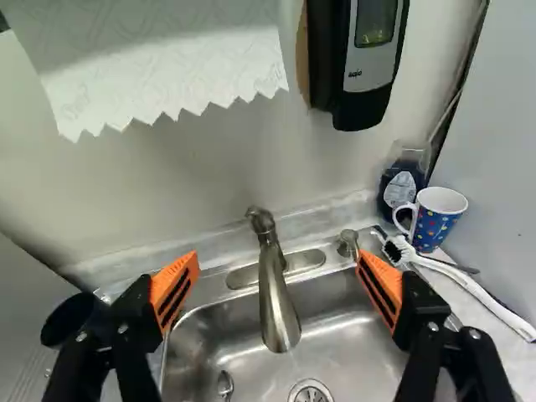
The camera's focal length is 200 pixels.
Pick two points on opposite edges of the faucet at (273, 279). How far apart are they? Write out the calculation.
True size ~ 23.1 cm
Edges: (264, 209), (284, 352)
Apparent size = sqrt((284 - 264)**2 + (352 - 209)**2) = 144 px
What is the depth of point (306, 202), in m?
0.54
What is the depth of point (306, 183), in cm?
50.3
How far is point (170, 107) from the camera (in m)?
0.17
